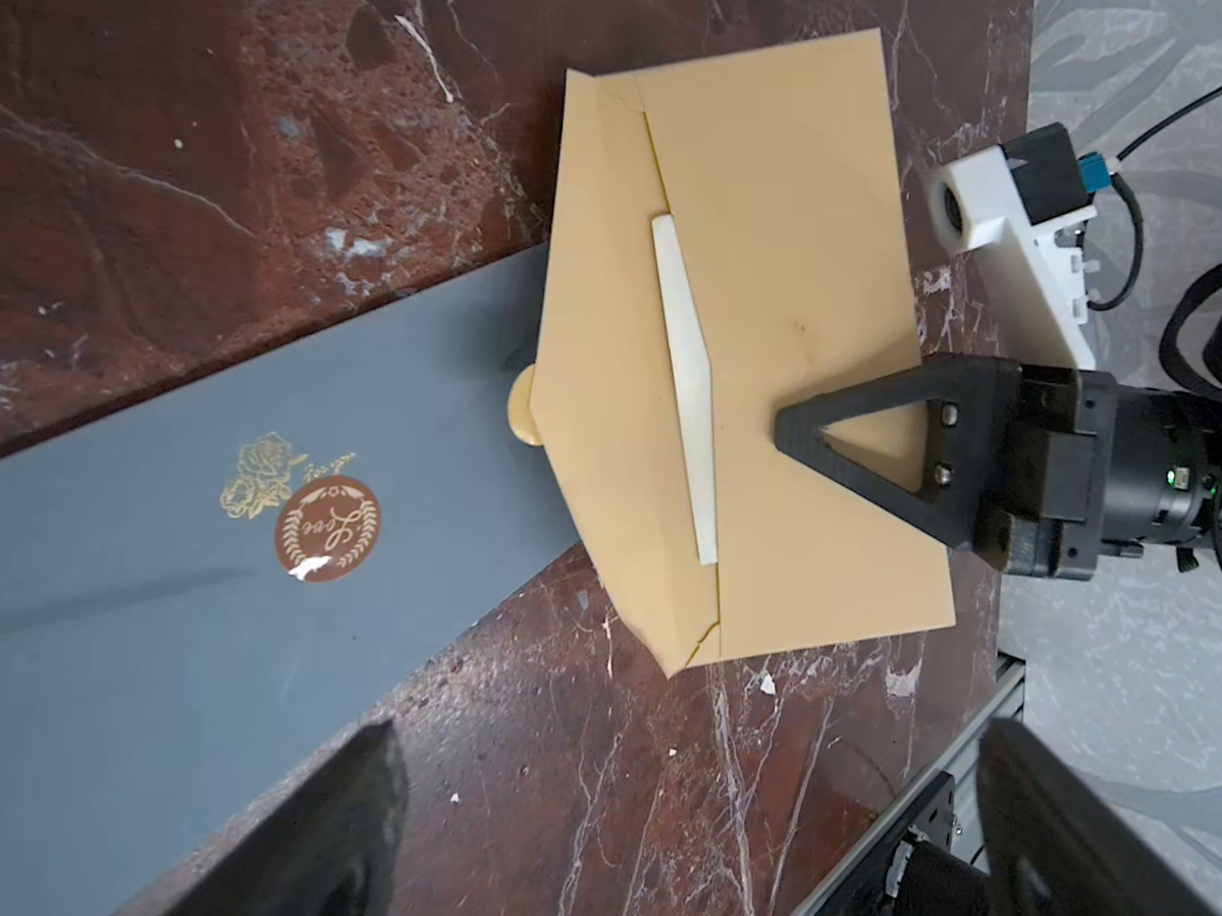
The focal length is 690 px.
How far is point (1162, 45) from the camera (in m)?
0.66
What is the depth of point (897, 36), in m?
0.46
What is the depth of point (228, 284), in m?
0.18
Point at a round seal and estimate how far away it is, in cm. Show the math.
Pixel: (323, 535)
Edges: (327, 477), (327, 581)
Apparent size = 581 - 477 = 104 px
Physical size ≈ 3.0 cm
Distance from the camera = focal length × physical size / apparent size = 690 × 3.0 / 104 = 19.9 cm
